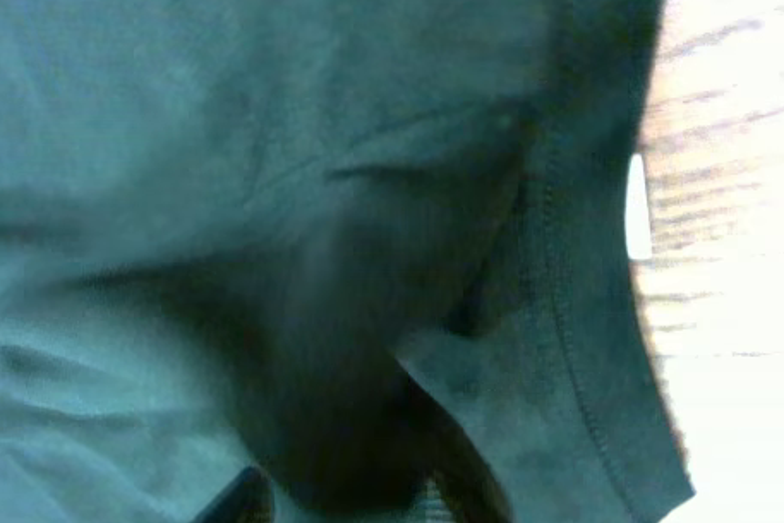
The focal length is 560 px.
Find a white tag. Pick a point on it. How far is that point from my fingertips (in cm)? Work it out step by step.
Where the fingertips would meet: pixel (347, 498), depth ≈ 9.5 cm
White tag: pixel (637, 213), depth ≈ 13.6 cm
Ahead = object depth - fingertip depth = 13.6 - 9.5 = 4.1 cm
Right of the fingertips ≈ 7.1 cm
Down from the fingertips ≈ -5.5 cm
Distance = √(ahead² + right² + down²) = √(4.1² + 7.1² + (-5.5)²) = 9.9 cm
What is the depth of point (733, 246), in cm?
13.3
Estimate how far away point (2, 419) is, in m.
0.236
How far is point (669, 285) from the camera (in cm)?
14.2
